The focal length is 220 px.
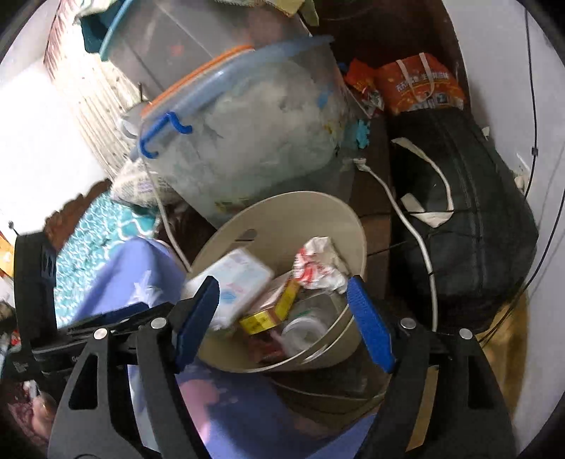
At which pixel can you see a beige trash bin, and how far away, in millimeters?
[283, 215], 295 millimeters

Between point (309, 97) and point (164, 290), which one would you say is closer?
point (164, 290)

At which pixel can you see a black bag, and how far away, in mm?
[466,219], 315 mm

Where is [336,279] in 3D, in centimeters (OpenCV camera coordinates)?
(6.8, 6.6, 26.3)

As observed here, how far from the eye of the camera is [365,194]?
1.695 feet

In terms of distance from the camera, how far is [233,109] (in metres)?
0.28

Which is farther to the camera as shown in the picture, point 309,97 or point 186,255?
point 186,255

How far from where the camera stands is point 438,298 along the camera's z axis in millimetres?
301

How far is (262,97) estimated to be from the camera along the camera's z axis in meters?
0.27

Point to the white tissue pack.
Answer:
(237,279)

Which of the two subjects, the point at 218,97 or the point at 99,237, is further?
the point at 99,237

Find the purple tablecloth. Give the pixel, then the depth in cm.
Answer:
(134, 275), 35.4 cm

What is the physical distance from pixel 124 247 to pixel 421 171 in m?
0.79

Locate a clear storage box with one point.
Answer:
[247, 141]

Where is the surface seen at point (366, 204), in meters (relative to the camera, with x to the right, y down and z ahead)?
(0.202, -0.056, 0.493)

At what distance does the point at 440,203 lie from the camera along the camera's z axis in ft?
1.20

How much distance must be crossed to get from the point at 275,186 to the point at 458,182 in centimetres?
40.0

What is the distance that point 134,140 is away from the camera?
0.41 metres

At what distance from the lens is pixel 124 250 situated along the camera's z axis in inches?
18.27

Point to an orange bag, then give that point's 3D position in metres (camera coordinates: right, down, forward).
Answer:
(417,85), at (0.549, -0.577, 0.615)

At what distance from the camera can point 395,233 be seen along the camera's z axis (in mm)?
415

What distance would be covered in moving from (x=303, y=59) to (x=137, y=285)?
1.595 feet

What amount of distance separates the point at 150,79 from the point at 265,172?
13.63 inches
